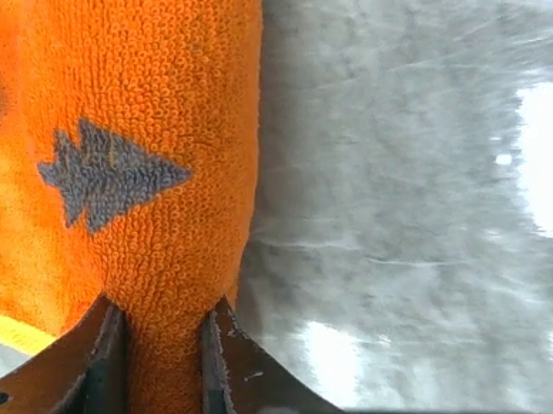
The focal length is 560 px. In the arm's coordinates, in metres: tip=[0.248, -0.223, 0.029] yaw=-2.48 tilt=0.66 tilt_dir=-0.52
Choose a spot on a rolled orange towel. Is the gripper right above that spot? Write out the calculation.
Rolled orange towel: at (140, 171)
Spot straight below the gripper: (196, 271)
Gap right in the picture ≈ 0.000 m
Gap up in the picture ≈ 0.038 m
Picture right, in the arm's axes = (cos(yaw), sin(yaw)) = (cos(-2.48), sin(-2.48)) = (-0.789, -0.614)
Picture up, in the arm's axes = (-sin(yaw), cos(yaw)) = (0.614, -0.789)
Move = gap right × picture right + gap up × picture up = 0.000 × (-0.789, -0.614) + 0.038 × (0.614, -0.789) = (0.023, -0.030) m
Goal = tip + move = (0.248, -0.223) + (0.023, -0.030) = (0.271, -0.253) m
Distance to move = √(0.023² + (-0.030)²) = 0.038 m
Lined up (within 0.02 m)? 0.038 ≥ 0.02, so no
